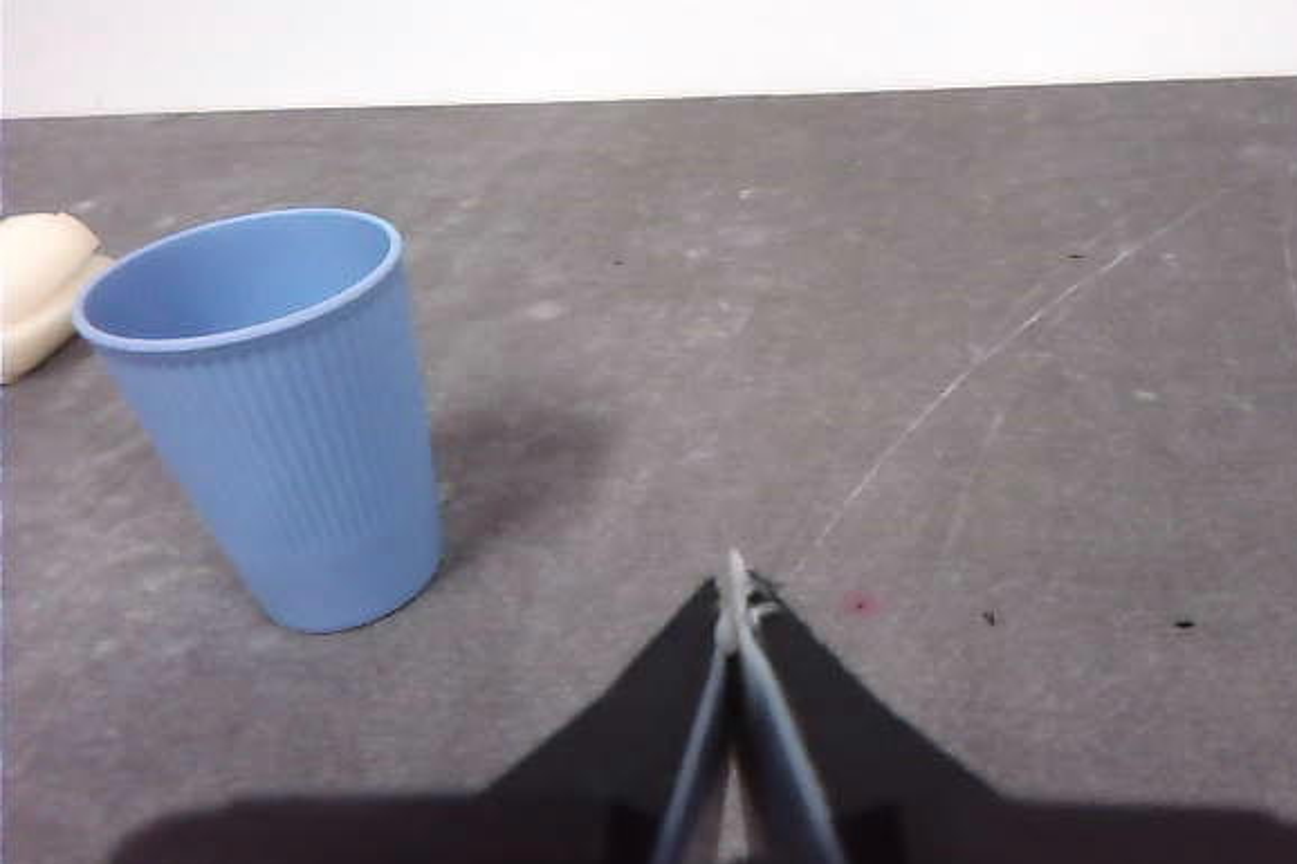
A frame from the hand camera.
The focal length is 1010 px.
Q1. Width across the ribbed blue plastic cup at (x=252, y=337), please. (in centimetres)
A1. 7.1 cm

